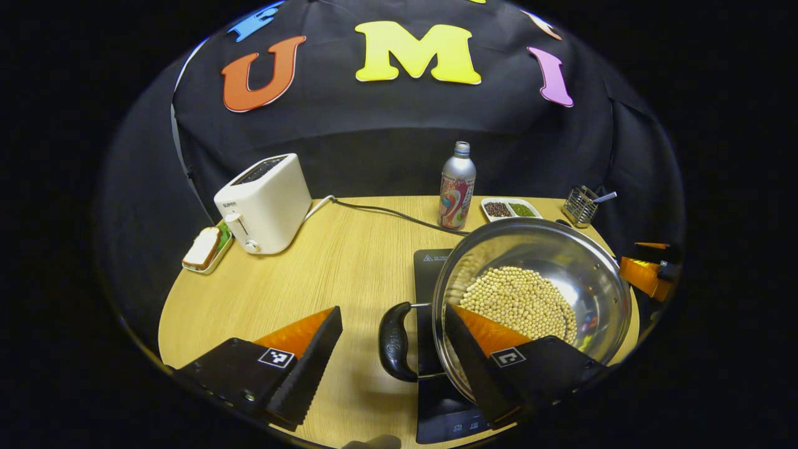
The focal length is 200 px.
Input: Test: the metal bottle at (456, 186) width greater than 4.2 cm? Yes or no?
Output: Yes
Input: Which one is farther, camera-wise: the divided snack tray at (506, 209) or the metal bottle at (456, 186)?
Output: The divided snack tray
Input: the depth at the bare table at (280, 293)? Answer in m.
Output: Approximately 0.274 m
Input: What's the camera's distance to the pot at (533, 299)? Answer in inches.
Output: Approximately 7.1 in
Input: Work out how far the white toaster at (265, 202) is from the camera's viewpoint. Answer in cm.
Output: Approximately 29.1 cm
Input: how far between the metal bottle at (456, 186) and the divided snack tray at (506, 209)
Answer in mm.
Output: Approximately 173 mm
